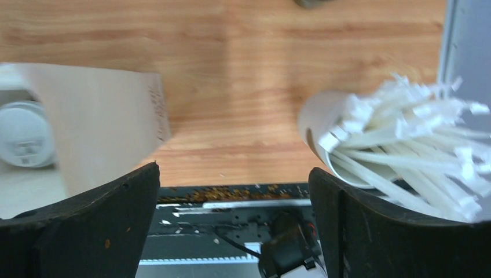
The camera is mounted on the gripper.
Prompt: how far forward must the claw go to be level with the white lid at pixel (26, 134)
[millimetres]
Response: 123 millimetres.

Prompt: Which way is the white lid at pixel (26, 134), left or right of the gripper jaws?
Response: Left.

